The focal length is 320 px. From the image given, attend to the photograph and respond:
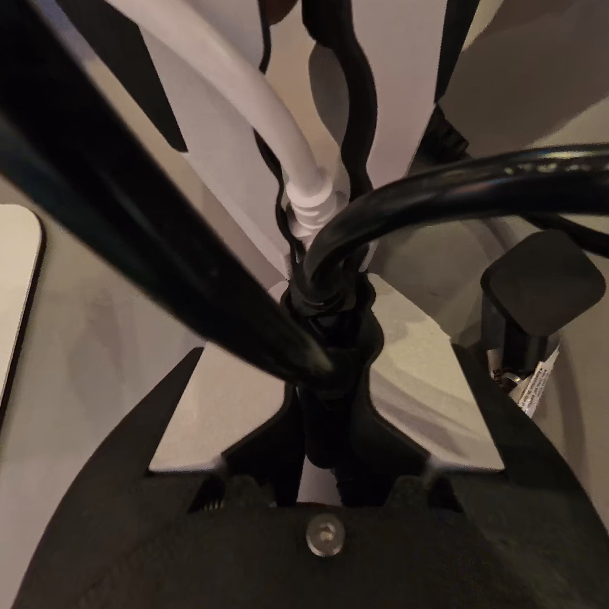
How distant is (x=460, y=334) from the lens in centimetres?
15.3

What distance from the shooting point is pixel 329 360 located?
8.0cm

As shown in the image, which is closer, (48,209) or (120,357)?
(48,209)

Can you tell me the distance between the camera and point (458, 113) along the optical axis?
7.11 inches

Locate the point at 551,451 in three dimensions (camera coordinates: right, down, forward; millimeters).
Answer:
(51, 30, 60)

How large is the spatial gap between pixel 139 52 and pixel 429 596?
10.9 centimetres

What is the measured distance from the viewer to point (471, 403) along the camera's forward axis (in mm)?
71

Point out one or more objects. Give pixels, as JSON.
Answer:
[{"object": "black plug", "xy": [330, 345]}]

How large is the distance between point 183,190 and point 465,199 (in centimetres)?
18.6

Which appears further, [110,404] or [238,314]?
[110,404]

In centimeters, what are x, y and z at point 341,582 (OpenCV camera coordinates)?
(0.5, 3.9, 4.3)

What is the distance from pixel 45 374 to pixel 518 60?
334 millimetres

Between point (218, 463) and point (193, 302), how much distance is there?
0.127 ft

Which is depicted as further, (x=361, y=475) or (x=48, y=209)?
(x=361, y=475)

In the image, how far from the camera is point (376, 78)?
82 mm

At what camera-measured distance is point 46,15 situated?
253mm

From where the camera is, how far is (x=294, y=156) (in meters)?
0.083

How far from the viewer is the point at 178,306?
41 mm
